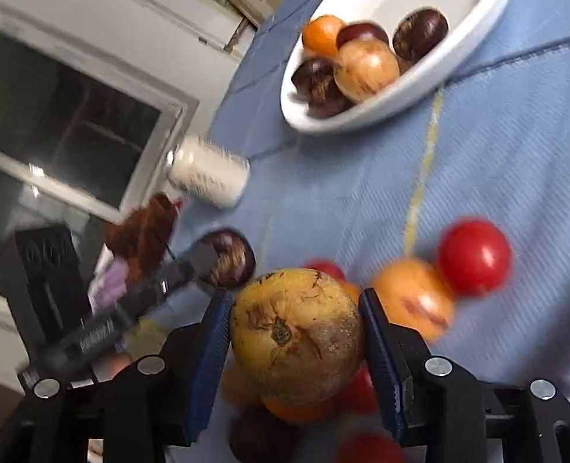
depth offset the spot at pixel (x=241, y=34) relative to the spot at pixel (x=501, y=194) (m) ... 1.410
the large yellow fruit at (x=299, y=335) depth (m) ... 0.104
farther target (the spot at pixel (x=389, y=445), the dark fruit at (x=230, y=258)) ... dark fruit at (x=230, y=258)
the spot at pixel (x=97, y=97) camera distance (m) ... 1.348
deeper of the spot at pixel (x=364, y=411) and the spot at pixel (x=402, y=151) ... spot at pixel (x=402, y=151)
the spot at pixel (x=468, y=141) observed depth (m) ... 0.163
